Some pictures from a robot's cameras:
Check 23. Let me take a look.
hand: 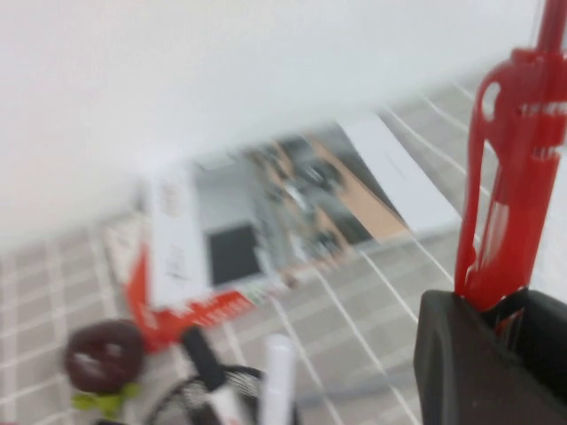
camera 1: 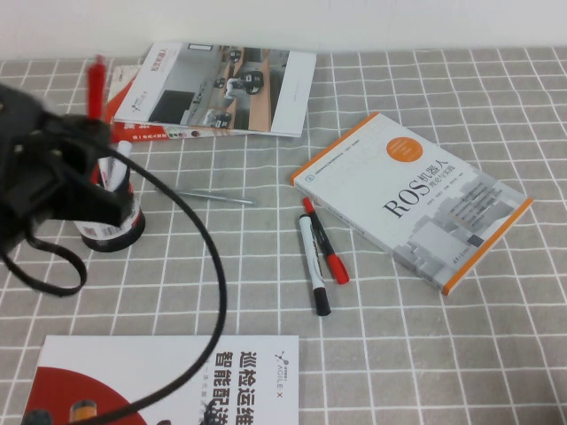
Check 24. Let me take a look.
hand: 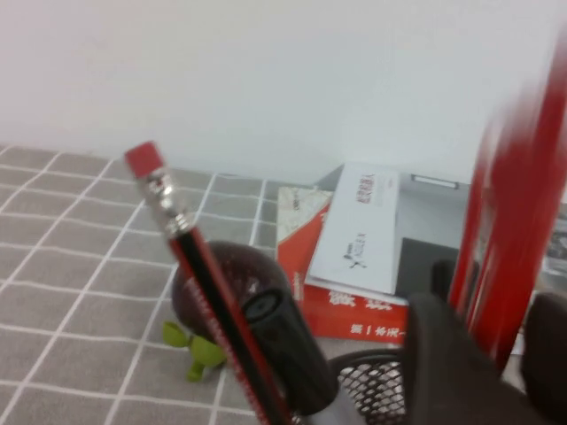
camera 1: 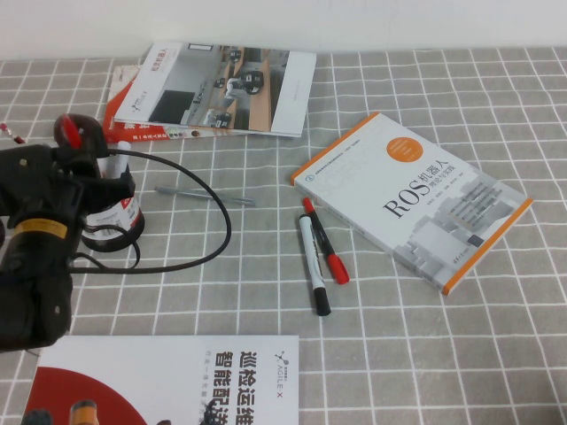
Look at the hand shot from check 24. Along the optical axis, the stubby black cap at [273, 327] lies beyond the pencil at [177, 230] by 1.8 inches.
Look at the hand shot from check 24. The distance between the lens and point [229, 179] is 21.0 inches.
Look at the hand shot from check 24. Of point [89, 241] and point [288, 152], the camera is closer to point [89, 241].
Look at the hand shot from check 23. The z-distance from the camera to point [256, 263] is 20.4 inches.
